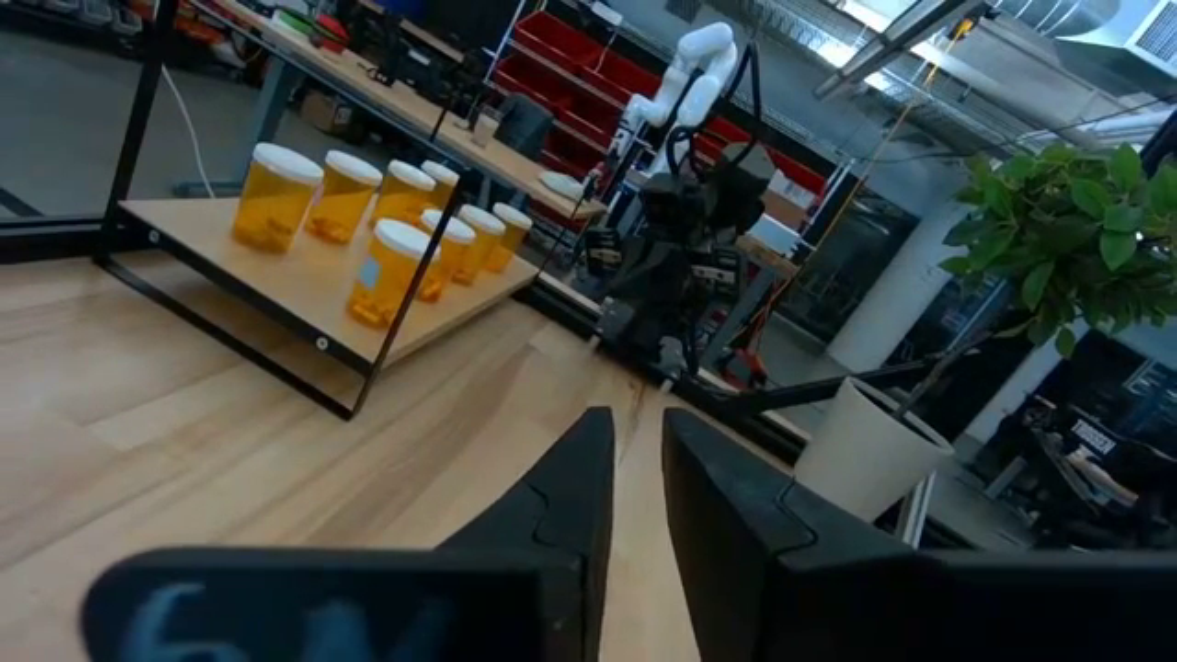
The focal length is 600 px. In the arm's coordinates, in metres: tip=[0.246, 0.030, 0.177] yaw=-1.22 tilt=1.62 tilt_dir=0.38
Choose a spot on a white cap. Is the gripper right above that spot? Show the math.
White cap: pixel (284, 162)
Going straight down, the gripper lands: below the image
Offset right in the image ≈ -0.213 m
Offset up in the image ≈ 0.314 m
Image right, in the arm's axes = (cos(yaw), sin(yaw)) = (cos(-1.22), sin(-1.22)) = (0.344, -0.939)
Image up, in the arm's axes = (-sin(yaw), cos(yaw)) = (0.939, 0.344)
Move = offset right * image right + offset up * image up = -0.213 * (0.344, -0.939) + 0.314 * (0.939, 0.344) = (0.222, 0.308) m
Goal = tip + move = (0.246, 0.030) + (0.222, 0.308) = (0.468, 0.338) m
Length of the move = sqrt(0.222^2 + 0.308^2) = 0.380 m
Lined up (within 0.02 m)? 0.380 >= 0.02, so no
